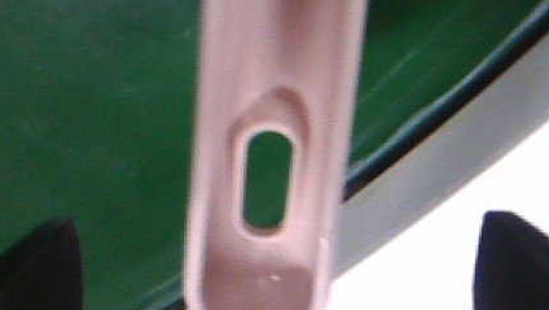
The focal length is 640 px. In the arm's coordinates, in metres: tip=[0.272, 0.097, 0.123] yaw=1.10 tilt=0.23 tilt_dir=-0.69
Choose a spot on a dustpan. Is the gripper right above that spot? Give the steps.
Dustpan: at (277, 11)
Where the gripper would land: (283, 185)
Offset right in the picture ~ -0.002 m
Offset up in the picture ~ 0.035 m
Picture right, in the arm's axes = (cos(yaw), sin(yaw)) = (cos(1.10), sin(1.10)) = (0.454, 0.891)
Picture up, in the arm's axes = (-sin(yaw), cos(yaw)) = (-0.891, 0.454)
Move = offset right * picture right + offset up * picture up = -0.002 * (0.454, 0.891) + 0.035 * (-0.891, 0.454) = (-0.032, 0.014) m
Target = tip + move = (0.272, 0.097) + (-0.032, 0.014) = (0.240, 0.111) m
Length of the move = sqrt((-0.032)**2 + 0.014**2) = 0.035 m
Lined up (within 0.02 m)? 0.035 >= 0.02, so no
